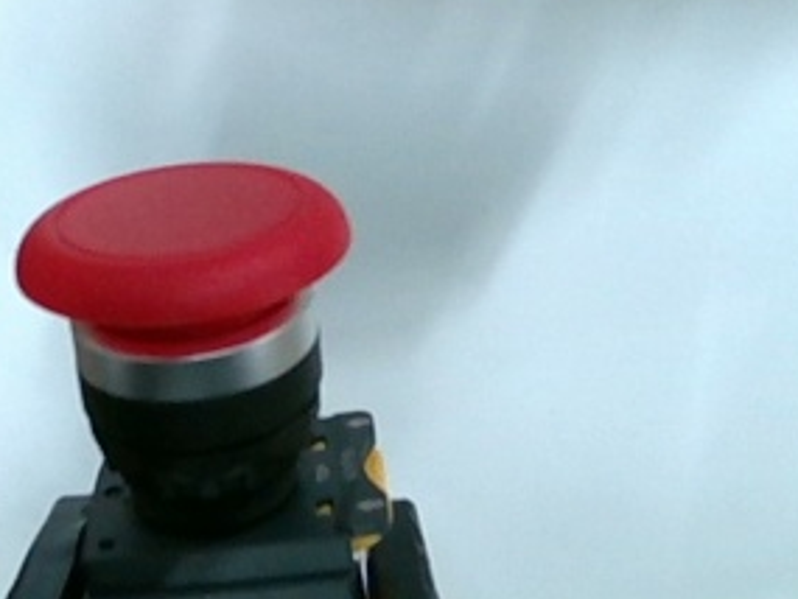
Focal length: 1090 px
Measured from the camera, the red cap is 123 mm away.
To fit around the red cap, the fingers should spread 39 mm.
